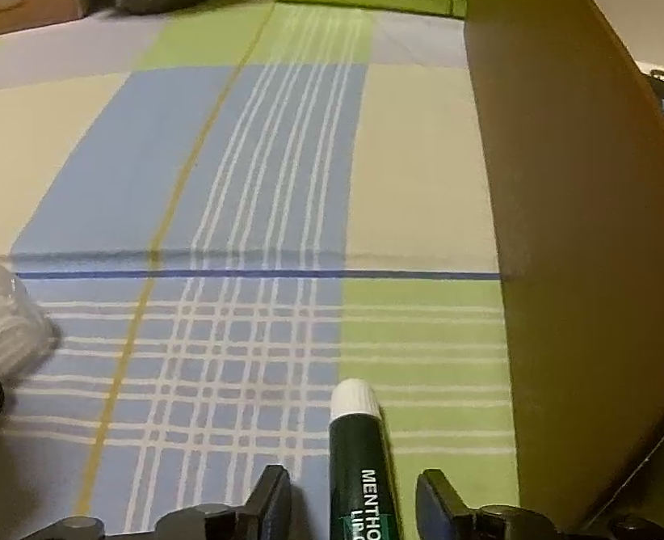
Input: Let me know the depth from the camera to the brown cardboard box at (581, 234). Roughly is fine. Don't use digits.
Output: Five inches
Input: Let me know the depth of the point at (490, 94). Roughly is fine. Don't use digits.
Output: Ten inches
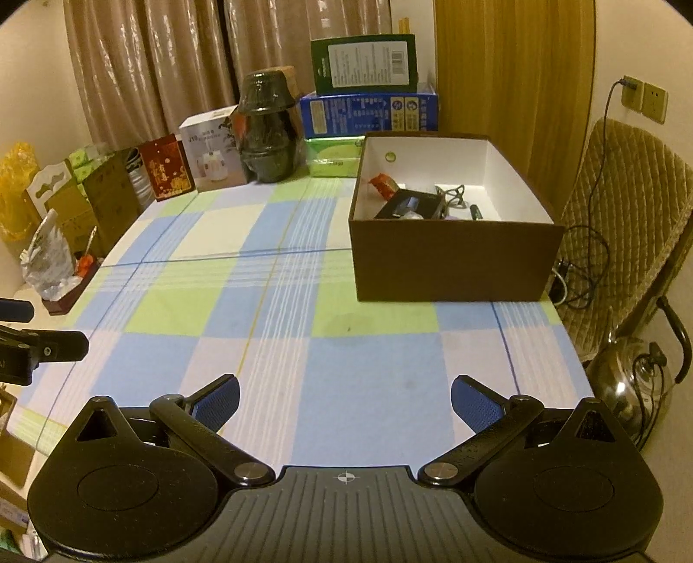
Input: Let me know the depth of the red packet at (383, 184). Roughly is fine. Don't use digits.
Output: Twenty-two inches
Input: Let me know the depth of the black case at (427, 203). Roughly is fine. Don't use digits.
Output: Nineteen inches
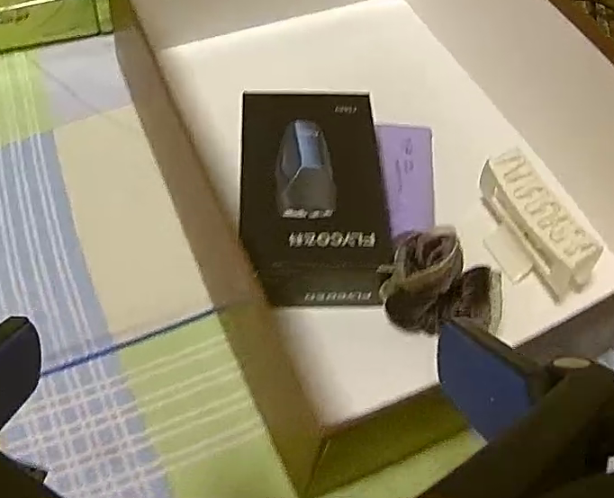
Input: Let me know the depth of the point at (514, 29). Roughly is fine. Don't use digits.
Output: Sixteen inches
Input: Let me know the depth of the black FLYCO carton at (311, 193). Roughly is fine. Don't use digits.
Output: Fourteen inches
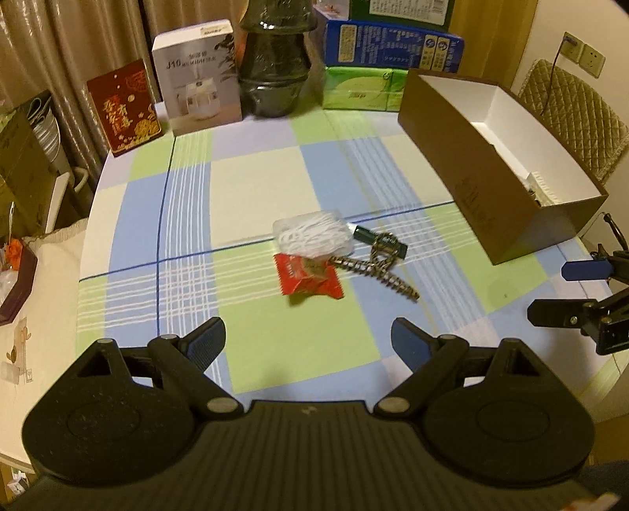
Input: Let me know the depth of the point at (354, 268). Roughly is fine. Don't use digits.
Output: Thirteen inches
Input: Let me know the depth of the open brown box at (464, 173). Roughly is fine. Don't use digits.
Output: Fourteen inches
